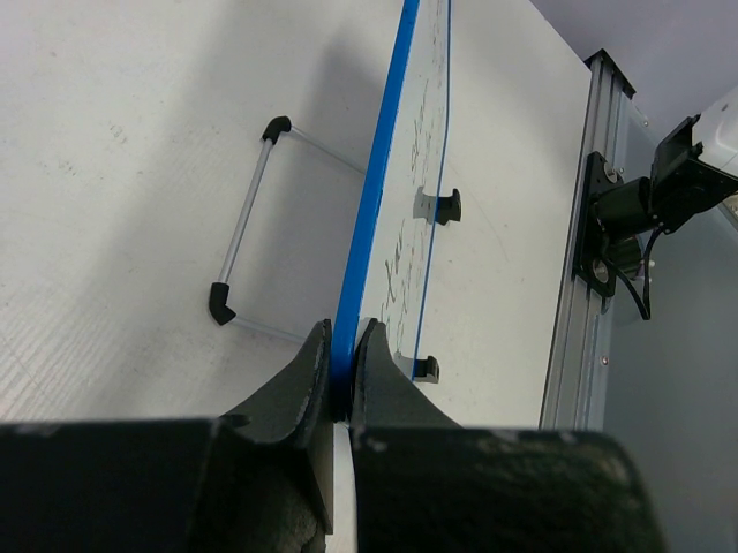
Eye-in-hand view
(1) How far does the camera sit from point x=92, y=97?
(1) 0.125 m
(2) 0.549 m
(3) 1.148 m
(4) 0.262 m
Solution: (4) 0.262 m
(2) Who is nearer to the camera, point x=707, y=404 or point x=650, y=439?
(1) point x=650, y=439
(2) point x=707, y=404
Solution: (1) point x=650, y=439
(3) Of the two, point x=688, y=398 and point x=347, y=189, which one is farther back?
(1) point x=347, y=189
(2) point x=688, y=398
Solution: (2) point x=688, y=398
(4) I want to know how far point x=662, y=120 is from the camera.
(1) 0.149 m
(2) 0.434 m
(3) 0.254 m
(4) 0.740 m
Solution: (4) 0.740 m
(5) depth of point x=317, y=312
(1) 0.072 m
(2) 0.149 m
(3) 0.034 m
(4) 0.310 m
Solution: (4) 0.310 m
